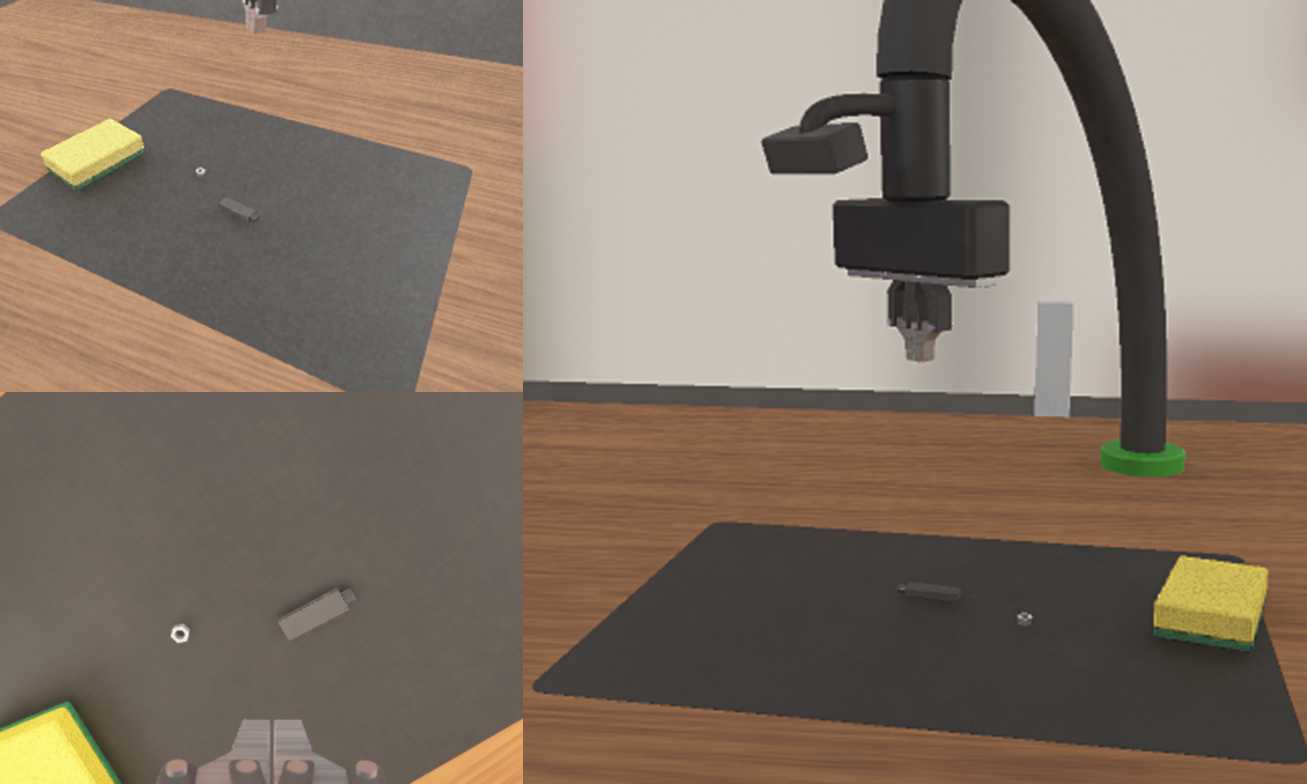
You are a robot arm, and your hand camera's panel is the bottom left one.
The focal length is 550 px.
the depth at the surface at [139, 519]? 32.1 centimeters
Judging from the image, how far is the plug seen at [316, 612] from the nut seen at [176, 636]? 8.7 centimeters
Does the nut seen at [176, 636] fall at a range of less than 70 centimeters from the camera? Yes
